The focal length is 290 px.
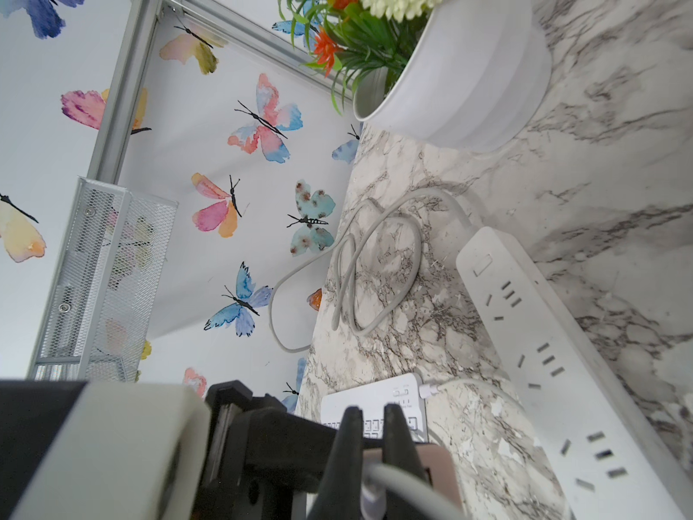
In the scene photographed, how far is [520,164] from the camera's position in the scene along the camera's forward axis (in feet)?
0.718

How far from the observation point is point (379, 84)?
0.250m

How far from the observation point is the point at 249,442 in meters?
0.116

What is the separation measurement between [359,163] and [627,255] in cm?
46.0

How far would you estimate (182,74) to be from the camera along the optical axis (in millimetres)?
536

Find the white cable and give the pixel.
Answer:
[412,484]

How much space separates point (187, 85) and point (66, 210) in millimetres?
283

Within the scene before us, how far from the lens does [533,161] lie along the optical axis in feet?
0.686

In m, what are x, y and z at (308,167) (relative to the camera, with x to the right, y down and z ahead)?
(-0.078, -0.185, 0.627)

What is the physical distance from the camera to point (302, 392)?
0.572 metres

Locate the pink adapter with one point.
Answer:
(442, 471)

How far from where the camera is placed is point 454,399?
0.758ft

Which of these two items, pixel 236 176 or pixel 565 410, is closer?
pixel 565 410

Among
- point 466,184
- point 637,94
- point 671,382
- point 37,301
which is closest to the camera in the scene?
point 671,382

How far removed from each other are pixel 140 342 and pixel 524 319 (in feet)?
1.608

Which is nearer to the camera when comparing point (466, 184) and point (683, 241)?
point (683, 241)

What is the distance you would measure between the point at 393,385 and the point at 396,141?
1.044ft

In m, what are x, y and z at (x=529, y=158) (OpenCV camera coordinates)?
(0.141, -0.072, 0.213)

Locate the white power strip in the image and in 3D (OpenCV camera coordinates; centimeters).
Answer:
(533, 343), at (10.5, 4.4, 15.7)

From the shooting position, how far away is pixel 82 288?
1.624 feet
